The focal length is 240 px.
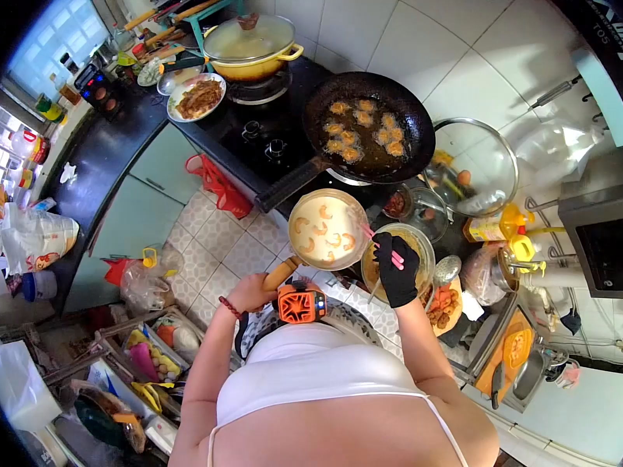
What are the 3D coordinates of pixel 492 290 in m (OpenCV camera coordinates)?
(0.566, 0.176, 0.581)

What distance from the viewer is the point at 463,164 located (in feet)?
2.140

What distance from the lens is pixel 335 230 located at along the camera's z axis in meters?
0.579

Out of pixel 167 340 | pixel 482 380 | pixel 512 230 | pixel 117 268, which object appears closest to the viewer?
pixel 512 230

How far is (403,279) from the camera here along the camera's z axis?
388 millimetres

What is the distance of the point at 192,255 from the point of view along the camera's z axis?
1356 mm

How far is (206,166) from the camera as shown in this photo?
979 millimetres

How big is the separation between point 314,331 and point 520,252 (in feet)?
2.303

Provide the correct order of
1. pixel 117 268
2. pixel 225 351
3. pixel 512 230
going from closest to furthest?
pixel 225 351, pixel 512 230, pixel 117 268

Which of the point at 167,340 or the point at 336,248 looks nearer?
the point at 336,248

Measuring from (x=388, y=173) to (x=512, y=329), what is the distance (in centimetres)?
86.3

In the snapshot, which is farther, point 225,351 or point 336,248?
point 336,248

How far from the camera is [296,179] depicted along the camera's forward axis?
40.8cm

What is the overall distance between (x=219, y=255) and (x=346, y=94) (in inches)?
45.35

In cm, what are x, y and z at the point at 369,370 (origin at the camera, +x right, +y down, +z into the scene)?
(6.9, 16.9, 25.5)

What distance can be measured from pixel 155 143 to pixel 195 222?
689 mm

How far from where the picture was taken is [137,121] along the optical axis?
0.767 metres

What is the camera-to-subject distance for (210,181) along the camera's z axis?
102.1cm

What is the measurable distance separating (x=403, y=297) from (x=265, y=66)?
606mm

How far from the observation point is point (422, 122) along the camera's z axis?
50.5 cm

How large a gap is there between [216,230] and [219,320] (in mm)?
1113

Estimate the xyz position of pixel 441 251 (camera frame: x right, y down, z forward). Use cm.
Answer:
(44.7, 5.9, 74.0)
